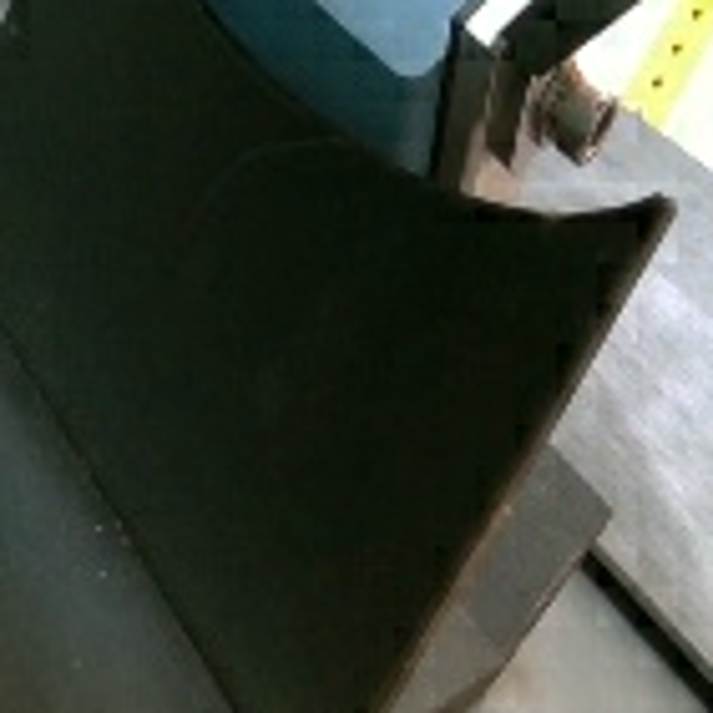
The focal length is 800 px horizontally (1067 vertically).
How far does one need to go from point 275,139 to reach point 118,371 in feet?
0.131

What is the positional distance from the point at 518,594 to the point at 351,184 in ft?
0.319

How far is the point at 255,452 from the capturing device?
0.116m

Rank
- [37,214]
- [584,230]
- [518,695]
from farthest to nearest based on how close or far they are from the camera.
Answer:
[518,695]
[37,214]
[584,230]

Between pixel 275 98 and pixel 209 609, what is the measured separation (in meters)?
0.058

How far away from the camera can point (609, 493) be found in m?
0.323

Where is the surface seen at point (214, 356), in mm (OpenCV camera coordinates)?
(-22, 0, 120)

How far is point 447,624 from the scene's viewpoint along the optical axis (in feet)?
0.538

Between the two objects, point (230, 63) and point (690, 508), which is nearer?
point (230, 63)

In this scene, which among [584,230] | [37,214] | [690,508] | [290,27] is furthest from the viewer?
[690,508]

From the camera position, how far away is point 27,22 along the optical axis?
0.477 ft

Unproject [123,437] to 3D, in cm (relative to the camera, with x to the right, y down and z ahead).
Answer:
(-3.8, 1.0, 12.8)

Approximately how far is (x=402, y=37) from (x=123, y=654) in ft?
0.241

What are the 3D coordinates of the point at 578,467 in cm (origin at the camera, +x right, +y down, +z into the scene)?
(8.9, 3.3, 32.8)

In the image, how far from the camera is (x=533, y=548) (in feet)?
0.610

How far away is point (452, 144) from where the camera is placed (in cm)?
11.2

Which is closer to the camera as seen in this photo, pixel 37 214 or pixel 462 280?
pixel 462 280

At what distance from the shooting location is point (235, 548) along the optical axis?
0.384 feet

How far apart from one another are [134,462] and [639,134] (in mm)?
382

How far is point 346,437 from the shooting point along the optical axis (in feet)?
0.360

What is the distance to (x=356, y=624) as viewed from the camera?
108mm

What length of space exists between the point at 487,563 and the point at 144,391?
9.1 cm

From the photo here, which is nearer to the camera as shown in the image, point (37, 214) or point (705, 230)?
point (37, 214)
